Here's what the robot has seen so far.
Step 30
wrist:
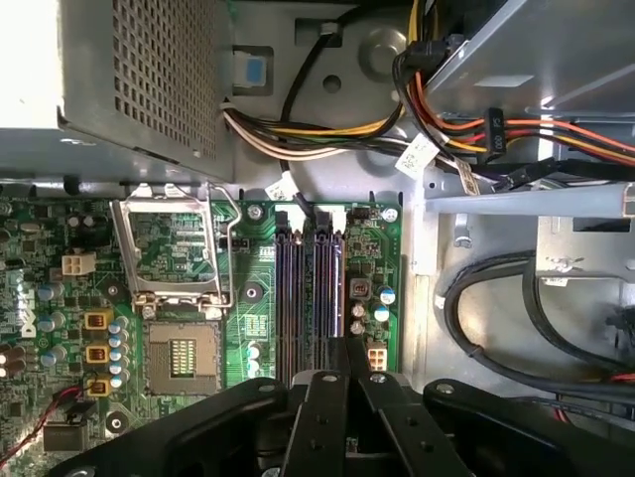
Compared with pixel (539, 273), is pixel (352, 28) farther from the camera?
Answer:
yes
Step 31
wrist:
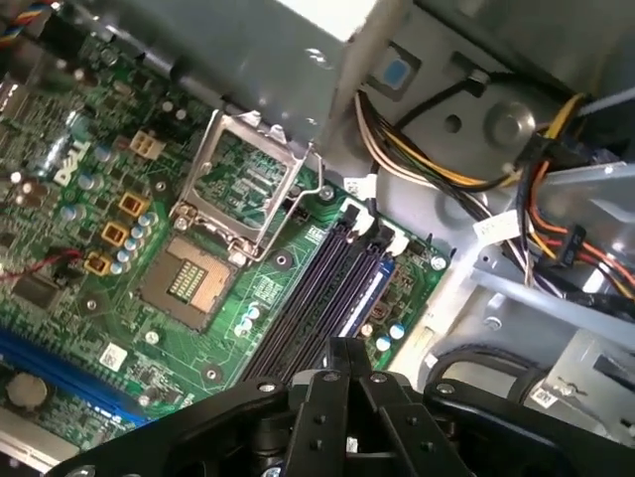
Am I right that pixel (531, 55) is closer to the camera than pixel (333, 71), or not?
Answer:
no
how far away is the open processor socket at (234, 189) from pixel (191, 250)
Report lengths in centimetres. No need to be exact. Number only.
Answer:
4
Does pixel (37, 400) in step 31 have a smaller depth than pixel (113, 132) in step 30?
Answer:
no
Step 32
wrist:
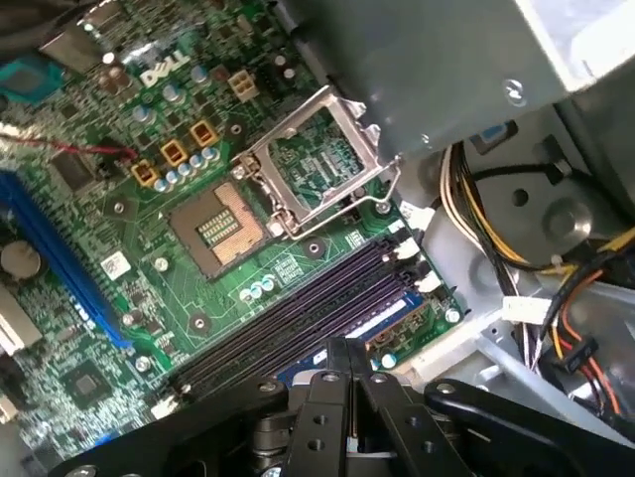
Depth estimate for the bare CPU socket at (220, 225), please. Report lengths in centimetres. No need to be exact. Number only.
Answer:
21
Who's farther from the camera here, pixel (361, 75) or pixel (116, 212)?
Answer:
pixel (116, 212)
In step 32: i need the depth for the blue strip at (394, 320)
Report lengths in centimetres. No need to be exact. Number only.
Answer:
18
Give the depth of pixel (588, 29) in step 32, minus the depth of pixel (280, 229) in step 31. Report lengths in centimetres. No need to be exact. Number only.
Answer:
-13
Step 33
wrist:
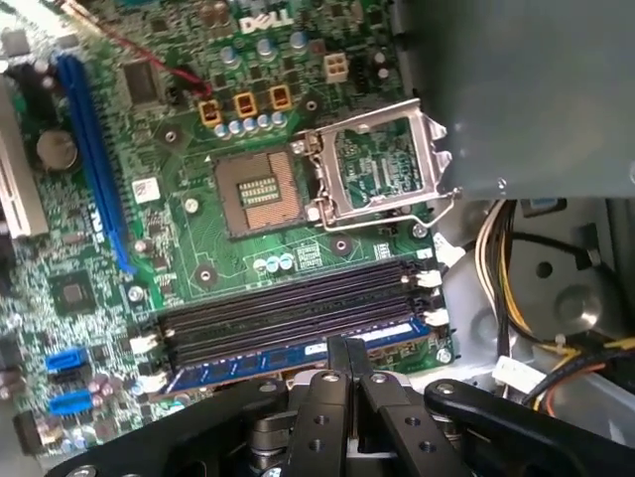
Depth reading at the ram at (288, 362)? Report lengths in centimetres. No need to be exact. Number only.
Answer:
19
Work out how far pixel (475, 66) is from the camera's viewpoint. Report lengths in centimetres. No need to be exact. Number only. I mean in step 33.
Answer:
14
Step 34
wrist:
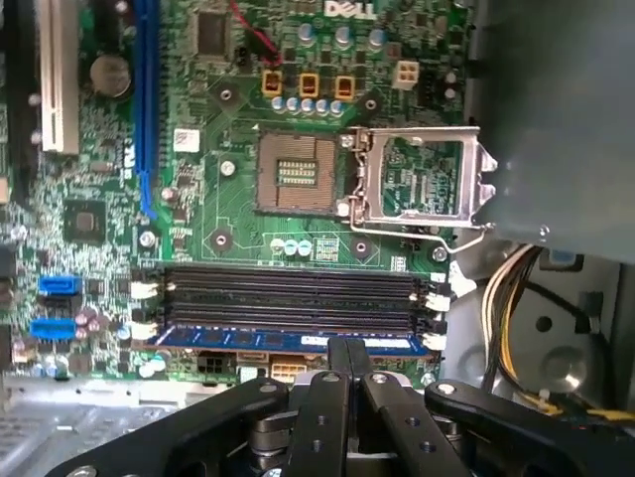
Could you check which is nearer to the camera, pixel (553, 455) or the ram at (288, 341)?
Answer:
pixel (553, 455)
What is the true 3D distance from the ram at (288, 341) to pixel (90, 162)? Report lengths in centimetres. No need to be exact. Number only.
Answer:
14
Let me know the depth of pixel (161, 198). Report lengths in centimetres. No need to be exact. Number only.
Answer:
20
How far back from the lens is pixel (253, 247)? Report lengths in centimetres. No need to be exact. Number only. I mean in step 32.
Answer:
21
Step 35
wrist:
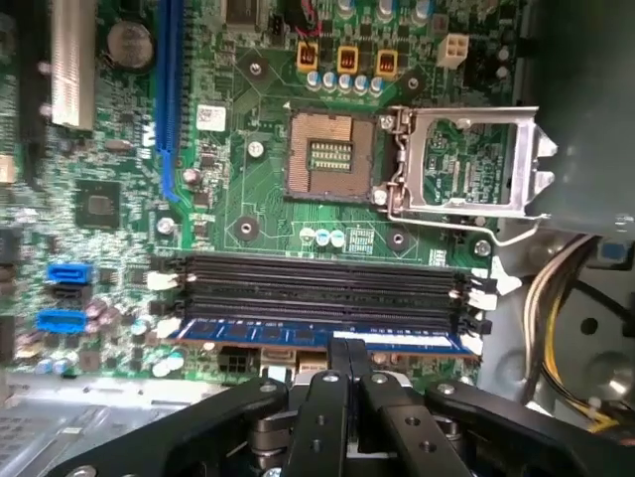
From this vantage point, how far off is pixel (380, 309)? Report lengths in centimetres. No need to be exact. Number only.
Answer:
19
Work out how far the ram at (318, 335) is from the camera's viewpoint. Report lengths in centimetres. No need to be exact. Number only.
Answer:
18
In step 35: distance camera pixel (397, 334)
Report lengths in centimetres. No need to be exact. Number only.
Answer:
19
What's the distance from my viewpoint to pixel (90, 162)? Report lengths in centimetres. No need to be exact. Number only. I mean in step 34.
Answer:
20
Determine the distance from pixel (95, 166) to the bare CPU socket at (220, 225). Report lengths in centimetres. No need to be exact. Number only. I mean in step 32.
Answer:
7
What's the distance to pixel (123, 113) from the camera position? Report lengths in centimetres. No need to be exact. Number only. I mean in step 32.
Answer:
20
